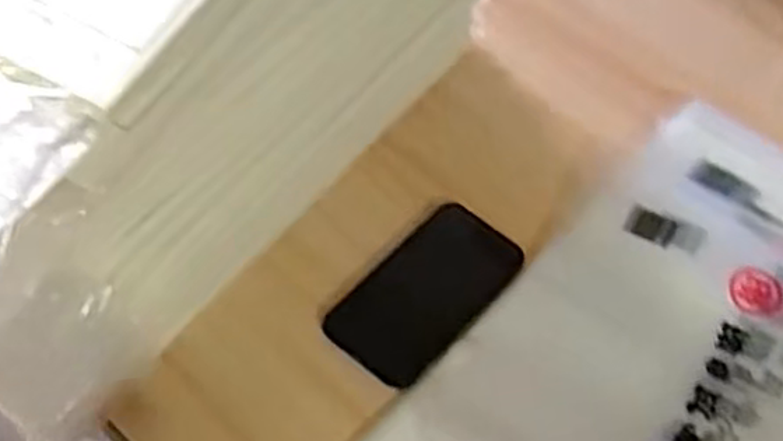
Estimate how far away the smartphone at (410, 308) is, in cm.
65.2
